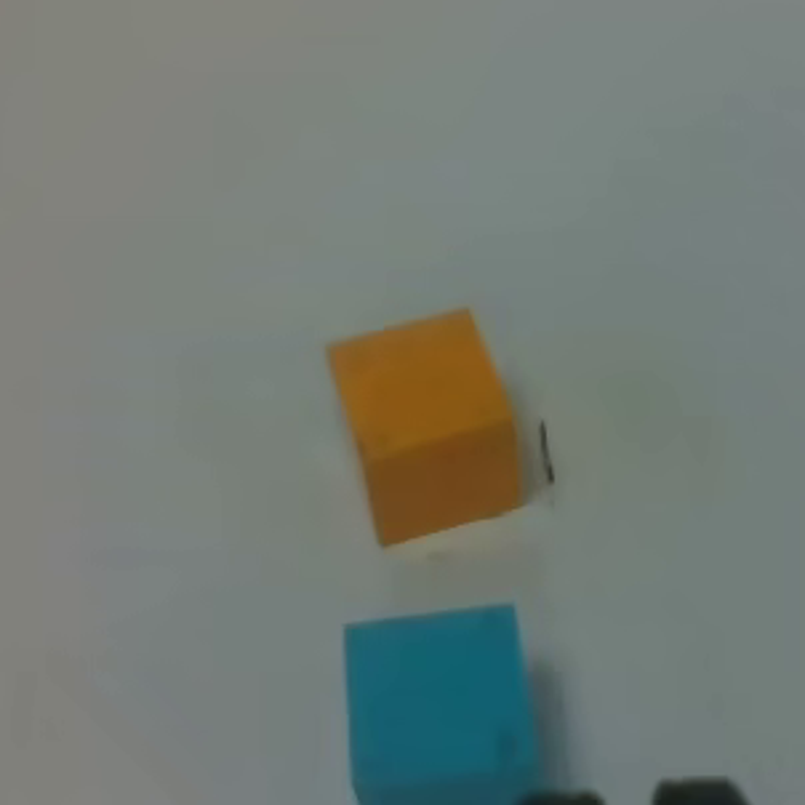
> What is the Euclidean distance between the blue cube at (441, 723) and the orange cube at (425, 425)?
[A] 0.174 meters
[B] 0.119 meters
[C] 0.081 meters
C
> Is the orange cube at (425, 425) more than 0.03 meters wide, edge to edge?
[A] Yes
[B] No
A
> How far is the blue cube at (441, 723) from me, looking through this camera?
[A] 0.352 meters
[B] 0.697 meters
A
